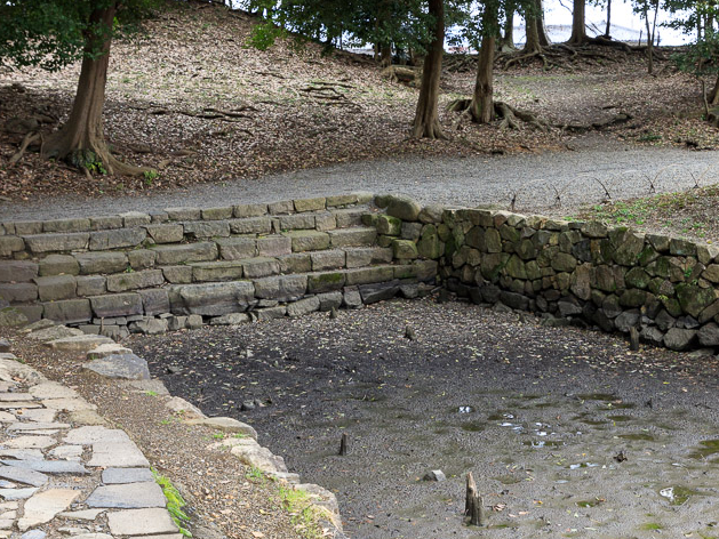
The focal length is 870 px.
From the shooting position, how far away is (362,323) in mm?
9705

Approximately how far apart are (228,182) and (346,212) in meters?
2.33

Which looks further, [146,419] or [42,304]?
[42,304]

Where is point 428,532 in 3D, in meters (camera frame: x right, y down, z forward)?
(0.40, 1.54, 5.06)

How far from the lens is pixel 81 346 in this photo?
22.8 feet

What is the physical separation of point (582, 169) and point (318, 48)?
11.6m

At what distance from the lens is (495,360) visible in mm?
8264

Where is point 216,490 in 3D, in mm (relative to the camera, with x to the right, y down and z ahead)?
(-684, 1065, 4243)

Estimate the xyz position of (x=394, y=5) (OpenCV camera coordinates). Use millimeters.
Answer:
(523, -3822, 12737)

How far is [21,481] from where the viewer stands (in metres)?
3.79

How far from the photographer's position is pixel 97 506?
3.60 m

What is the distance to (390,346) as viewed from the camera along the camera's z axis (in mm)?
8822

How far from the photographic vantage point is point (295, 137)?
15.5 m

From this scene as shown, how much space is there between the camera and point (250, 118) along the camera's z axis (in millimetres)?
16275

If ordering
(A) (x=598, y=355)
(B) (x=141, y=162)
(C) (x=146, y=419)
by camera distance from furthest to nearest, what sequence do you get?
(B) (x=141, y=162)
(A) (x=598, y=355)
(C) (x=146, y=419)

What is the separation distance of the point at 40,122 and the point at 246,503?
11.0 metres

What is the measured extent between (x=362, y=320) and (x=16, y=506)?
21.2 ft

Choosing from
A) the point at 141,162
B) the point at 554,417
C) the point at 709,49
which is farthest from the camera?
the point at 709,49

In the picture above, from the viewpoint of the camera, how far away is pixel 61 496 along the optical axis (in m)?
3.67

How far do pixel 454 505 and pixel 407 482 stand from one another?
0.47 m

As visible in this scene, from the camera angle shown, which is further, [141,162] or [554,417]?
[141,162]

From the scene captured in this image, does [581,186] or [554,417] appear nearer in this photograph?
[554,417]

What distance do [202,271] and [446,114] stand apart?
8.81 m
